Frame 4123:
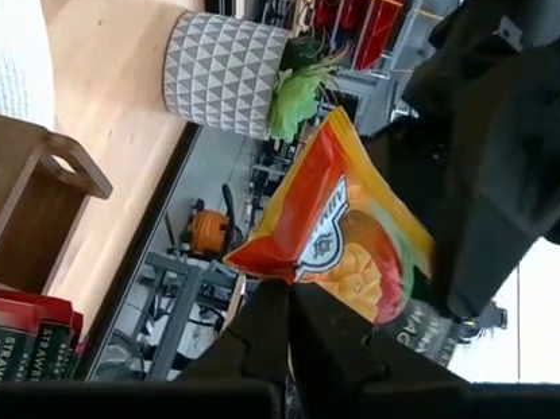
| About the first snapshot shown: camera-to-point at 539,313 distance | 121.2 inches |
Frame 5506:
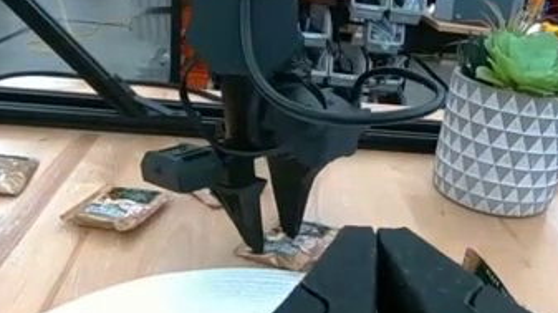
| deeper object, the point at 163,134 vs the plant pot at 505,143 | the point at 163,134 |
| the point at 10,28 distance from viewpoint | 144.3 inches |
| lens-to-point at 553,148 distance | 19.3 inches |
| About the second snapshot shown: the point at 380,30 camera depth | 81.4 inches |
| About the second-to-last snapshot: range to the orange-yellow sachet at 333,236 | 4.6 inches |
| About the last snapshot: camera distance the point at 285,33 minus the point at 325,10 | -71.9 inches |
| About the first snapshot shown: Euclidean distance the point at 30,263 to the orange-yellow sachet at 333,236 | 8.8 inches |
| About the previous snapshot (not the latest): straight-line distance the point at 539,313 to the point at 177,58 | 131.0 inches |
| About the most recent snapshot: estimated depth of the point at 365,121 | 13.5 inches |
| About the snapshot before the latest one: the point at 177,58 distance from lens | 18.4 inches |
